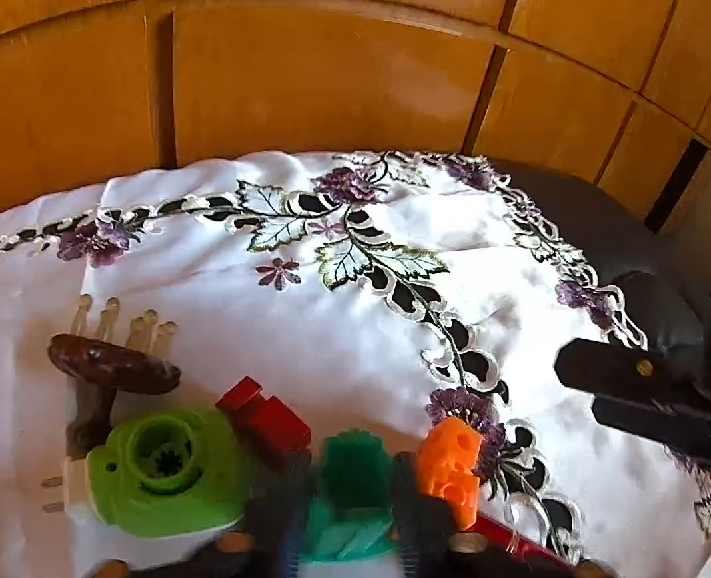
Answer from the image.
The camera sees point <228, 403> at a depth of 0.159 m.
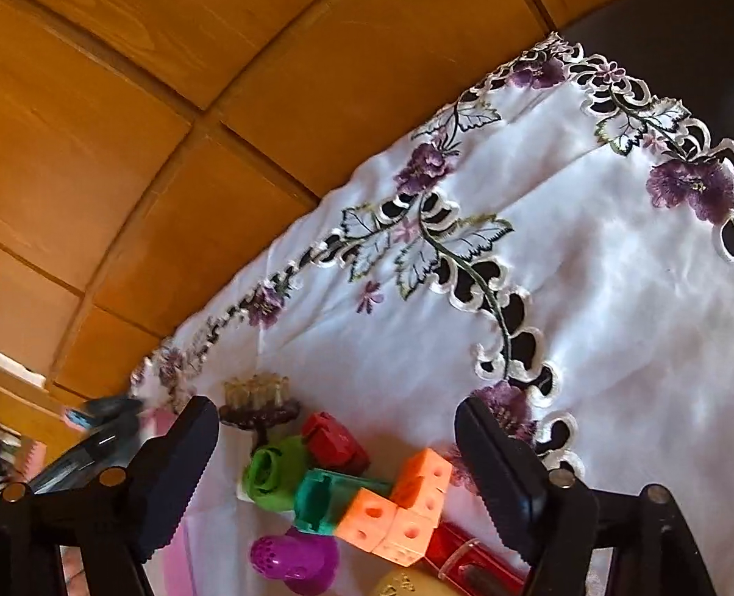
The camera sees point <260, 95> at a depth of 0.356 m.
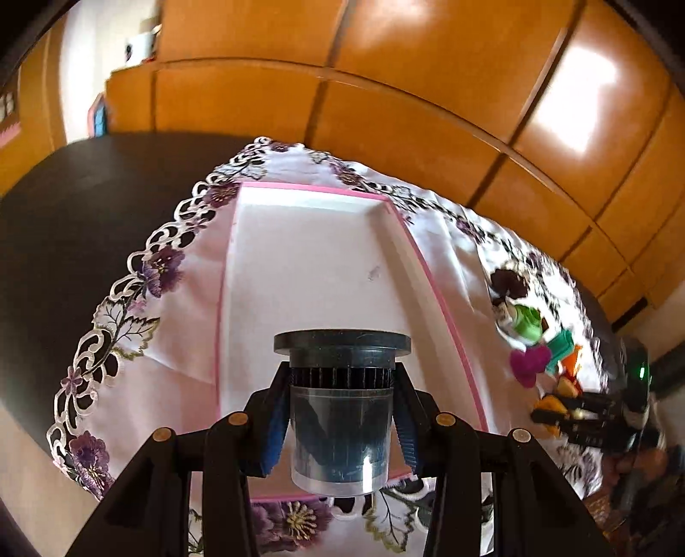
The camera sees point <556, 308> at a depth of 0.392 m.
